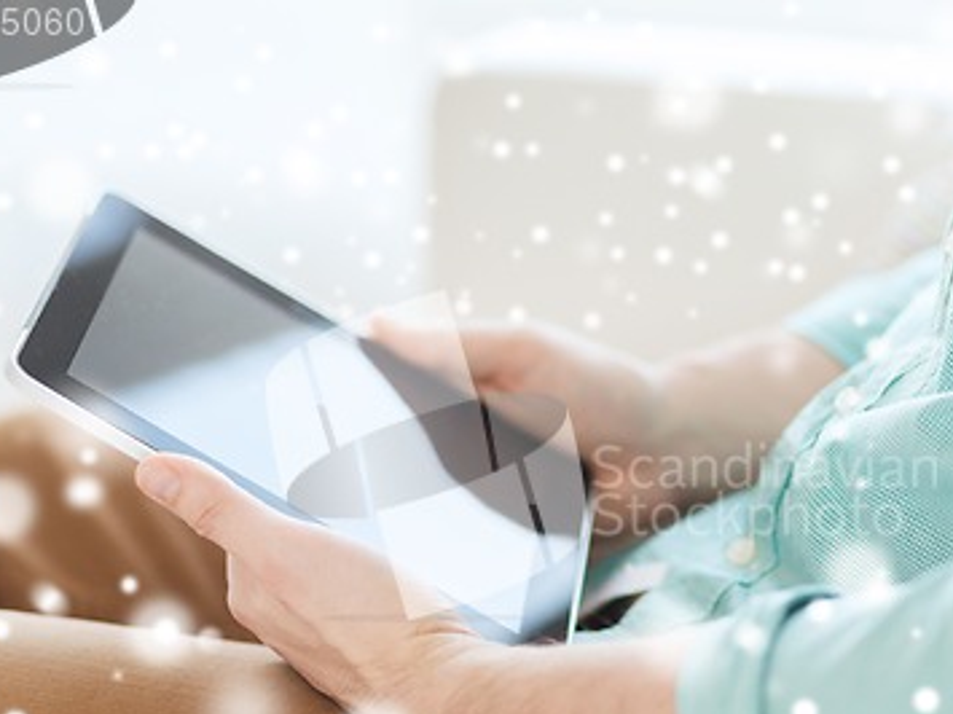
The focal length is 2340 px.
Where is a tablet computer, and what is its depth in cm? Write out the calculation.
Position in the image: (315, 422)
Edges: (52, 283), (583, 562)
Apparent size = sqrt((583 - 52)**2 + (562 - 283)**2) = 600 px
True size ~ 22.7 cm
Depth = focal length * true size / apparent size = 2340 * 22.7 / 600 = 88.5 cm
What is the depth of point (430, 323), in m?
0.96
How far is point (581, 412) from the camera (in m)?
1.00
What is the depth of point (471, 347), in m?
0.98
